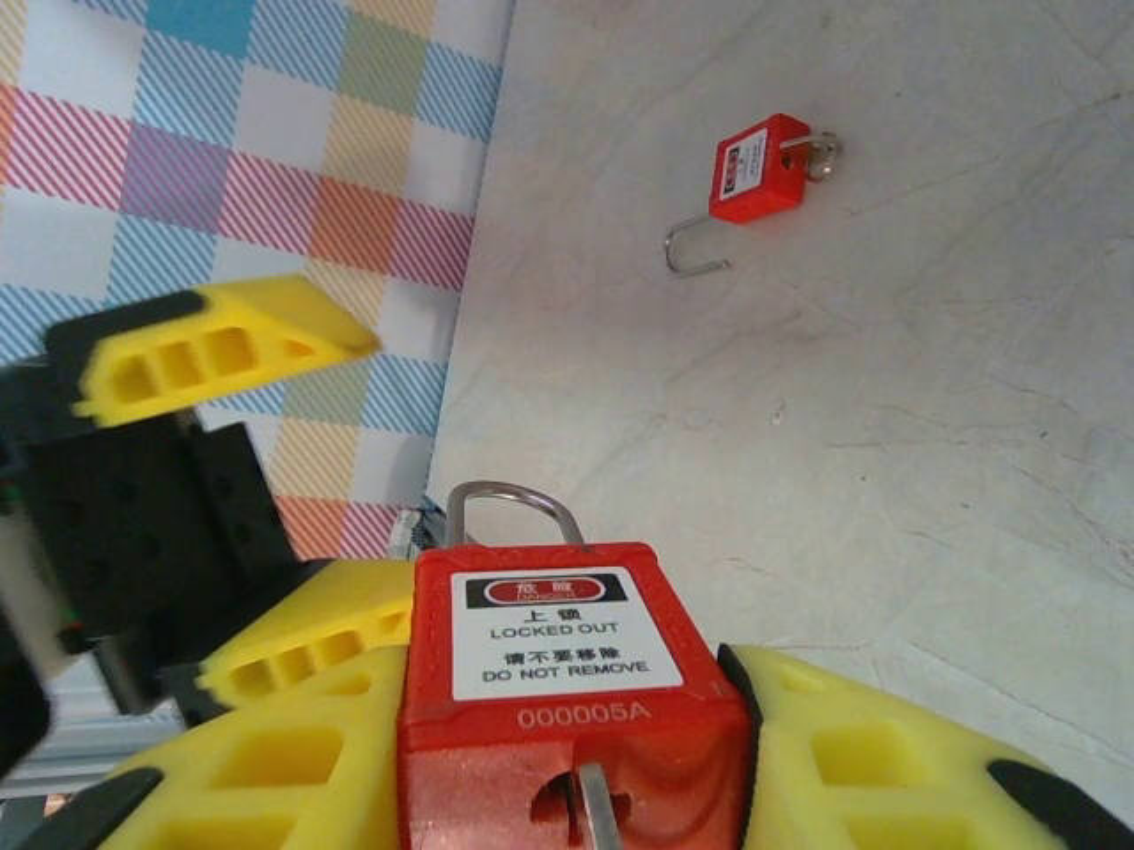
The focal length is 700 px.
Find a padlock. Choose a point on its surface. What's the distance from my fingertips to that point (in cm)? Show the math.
Where the fingertips would meet: pixel (569, 689), depth: about 9.3 cm
Padlock: pixel (573, 709), depth: about 7.6 cm
Forward = object depth - fingertip depth = 7.6 - 9.3 = -1.7 cm
Right of the fingertips: about 0.0 cm
Down from the fingertips: about -0.4 cm
Straight-line distance = sqrt(forward^2 + right^2 + down^2) = sqrt((-1.7)^2 + 0.0^2 + (-0.4)^2) = 1.7 cm
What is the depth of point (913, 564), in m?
0.25
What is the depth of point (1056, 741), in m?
0.20
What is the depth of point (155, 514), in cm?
18.9
